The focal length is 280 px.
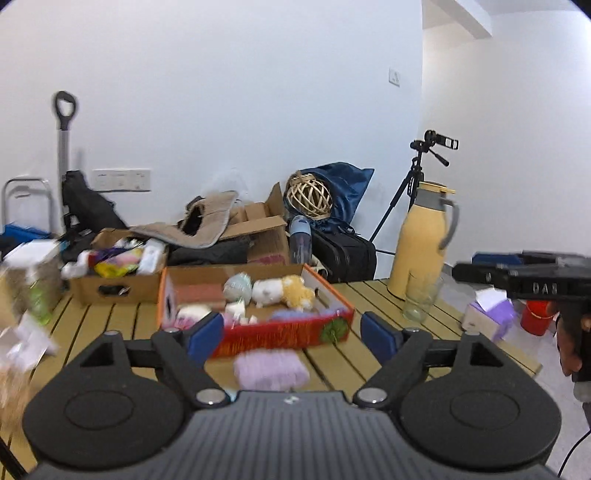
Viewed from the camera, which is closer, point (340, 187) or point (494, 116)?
point (340, 187)

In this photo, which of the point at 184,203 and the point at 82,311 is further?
the point at 184,203

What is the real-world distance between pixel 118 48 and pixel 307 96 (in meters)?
0.875

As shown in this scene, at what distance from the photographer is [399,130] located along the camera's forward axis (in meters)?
1.362

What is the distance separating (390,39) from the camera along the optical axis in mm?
1154

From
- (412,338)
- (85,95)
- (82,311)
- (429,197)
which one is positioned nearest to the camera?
(412,338)

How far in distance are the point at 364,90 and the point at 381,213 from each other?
2.234 feet

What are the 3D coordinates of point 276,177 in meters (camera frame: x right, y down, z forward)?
(-0.071, -0.308, 1.183)

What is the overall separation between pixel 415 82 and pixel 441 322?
1421mm

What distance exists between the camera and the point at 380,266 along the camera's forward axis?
1468mm

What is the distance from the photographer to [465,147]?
1.995m

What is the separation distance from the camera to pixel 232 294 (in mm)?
549

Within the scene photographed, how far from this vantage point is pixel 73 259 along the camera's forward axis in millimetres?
551

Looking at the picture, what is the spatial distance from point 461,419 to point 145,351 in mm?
101

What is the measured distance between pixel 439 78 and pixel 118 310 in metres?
3.101

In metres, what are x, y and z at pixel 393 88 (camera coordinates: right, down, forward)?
(0.557, -0.884, 1.264)

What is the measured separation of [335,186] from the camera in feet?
3.568

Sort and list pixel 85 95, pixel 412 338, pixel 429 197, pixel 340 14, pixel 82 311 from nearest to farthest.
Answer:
1. pixel 412 338
2. pixel 82 311
3. pixel 429 197
4. pixel 85 95
5. pixel 340 14

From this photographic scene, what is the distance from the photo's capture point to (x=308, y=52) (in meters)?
1.037

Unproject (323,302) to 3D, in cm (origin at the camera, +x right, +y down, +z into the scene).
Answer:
(6.3, 11.6, 57.1)

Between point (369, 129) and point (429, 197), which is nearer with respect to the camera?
point (429, 197)

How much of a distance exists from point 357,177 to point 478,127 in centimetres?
172.0

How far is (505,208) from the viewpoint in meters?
1.705
